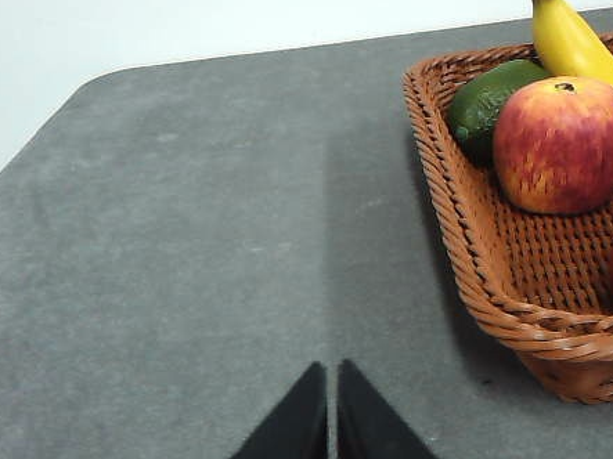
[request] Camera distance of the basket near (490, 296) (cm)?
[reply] 22.0 centimetres
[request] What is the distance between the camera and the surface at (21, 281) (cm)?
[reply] 38.0 centimetres
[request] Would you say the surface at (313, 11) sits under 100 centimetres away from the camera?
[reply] yes
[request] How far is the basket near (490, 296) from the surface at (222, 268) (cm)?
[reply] 18.2 centimetres
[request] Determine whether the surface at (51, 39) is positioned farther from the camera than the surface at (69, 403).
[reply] yes
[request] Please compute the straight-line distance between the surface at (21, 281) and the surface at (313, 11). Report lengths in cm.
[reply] 44.1 centimetres
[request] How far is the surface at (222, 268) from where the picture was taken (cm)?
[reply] 36.3 centimetres
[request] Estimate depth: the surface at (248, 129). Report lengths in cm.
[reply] 53.0 centimetres
